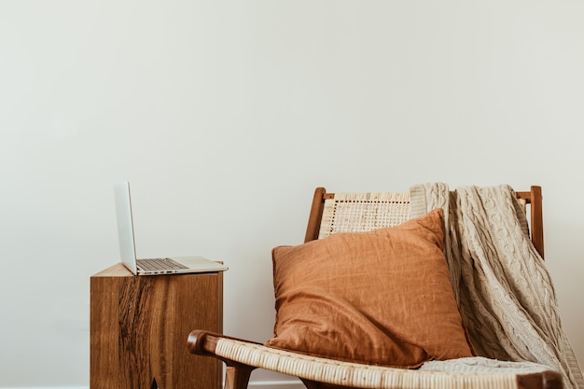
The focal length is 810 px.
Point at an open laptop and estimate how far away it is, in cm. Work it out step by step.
Location: (152, 262)
Edges: (116, 213), (222, 270)
Size in the image = √((222 - 116)² + (270 - 213)²) = 120 px
Actual size ≈ 30.6 cm
Distance from the camera = focal length × actual size / size in the image = 810 × 30.6 / 120 = 206.6 cm
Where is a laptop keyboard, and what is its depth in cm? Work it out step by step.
Location: (159, 264)
Edges: (138, 263), (187, 267)
Size in the image = √((187 - 138)² + (267 - 263)²) = 49 px
Actual size ≈ 12.8 cm
Distance from the camera = focal length × actual size / size in the image = 810 × 12.8 / 49 = 211.6 cm
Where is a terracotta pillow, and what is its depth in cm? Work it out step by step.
Location: (370, 297)
Edges: (275, 295), (454, 298)
Size in the image = √((454 - 275)² + (298 - 295)²) = 179 px
Actual size ≈ 44.9 cm
Distance from the camera = focal length × actual size / size in the image = 810 × 44.9 / 179 = 203.2 cm
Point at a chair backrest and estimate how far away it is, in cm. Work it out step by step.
Location: (390, 212)
Edges: (310, 214), (541, 214)
Size in the image = 541 - 310 = 231 px
Actual size ≈ 68.6 cm
Distance from the camera = focal length × actual size / size in the image = 810 × 68.6 / 231 = 240.5 cm
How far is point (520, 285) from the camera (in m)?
2.138
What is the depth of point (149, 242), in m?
2.554
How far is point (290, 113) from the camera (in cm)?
262.8
